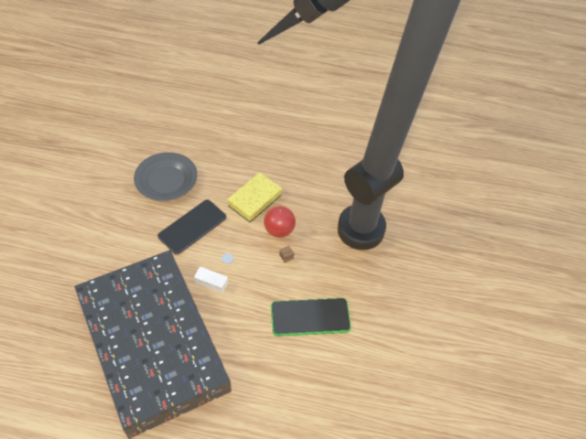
The phone near (x=310, y=316) lies at roughly 117.4 cm from the camera.
In this image, the depth of the point at (x=345, y=88) is roughly 156.3 cm.
Between the box near (x=151, y=343) and the sponge near (x=255, y=197), the one more in the foreground is the box.
Judging by eye, the plate near (x=165, y=176) is 136.4 cm from the camera.
The box near (x=151, y=343) and the plate near (x=165, y=176) sit about 43.0 cm from each other.
The point at (x=164, y=230) is farther from the camera than the point at (x=165, y=331) by 18.3 cm.
